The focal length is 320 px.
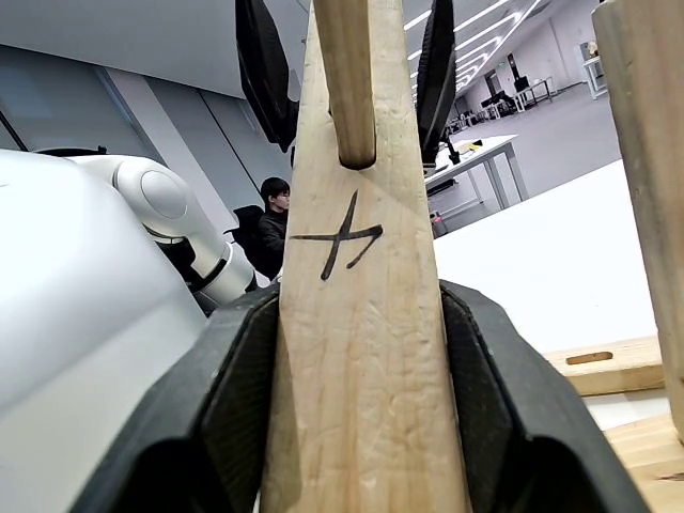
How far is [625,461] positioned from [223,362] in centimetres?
22.2

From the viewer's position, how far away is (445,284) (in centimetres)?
8.8

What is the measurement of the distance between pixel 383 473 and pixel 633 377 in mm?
245

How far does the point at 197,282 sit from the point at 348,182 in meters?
0.29

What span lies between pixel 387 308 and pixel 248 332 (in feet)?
0.11

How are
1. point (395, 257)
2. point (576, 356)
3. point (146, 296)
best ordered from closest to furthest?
point (395, 257) < point (146, 296) < point (576, 356)

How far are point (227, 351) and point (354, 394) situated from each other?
0.03m

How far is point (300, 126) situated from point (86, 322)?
0.472ft

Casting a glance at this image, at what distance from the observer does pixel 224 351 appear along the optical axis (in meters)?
0.06

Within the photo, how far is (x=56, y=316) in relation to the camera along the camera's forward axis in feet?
0.50

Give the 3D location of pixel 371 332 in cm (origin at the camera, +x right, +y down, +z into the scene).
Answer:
(0.4, 1.5, 8.1)

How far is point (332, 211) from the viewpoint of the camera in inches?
3.86

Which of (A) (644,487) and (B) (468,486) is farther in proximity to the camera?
(A) (644,487)

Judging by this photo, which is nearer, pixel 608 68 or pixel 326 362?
pixel 326 362

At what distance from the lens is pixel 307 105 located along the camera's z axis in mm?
116

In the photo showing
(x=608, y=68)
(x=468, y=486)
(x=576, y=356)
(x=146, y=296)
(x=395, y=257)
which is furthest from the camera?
(x=576, y=356)

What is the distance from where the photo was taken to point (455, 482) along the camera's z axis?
67mm

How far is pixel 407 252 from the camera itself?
89 mm

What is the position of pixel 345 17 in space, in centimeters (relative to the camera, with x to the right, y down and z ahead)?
(-0.2, -5.4, 6.9)

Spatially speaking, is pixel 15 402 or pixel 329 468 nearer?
pixel 329 468

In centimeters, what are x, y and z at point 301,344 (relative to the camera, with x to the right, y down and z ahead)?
(-1.3, 1.8, 8.1)

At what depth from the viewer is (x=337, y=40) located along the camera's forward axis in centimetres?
7.1

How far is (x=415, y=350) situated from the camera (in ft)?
0.25
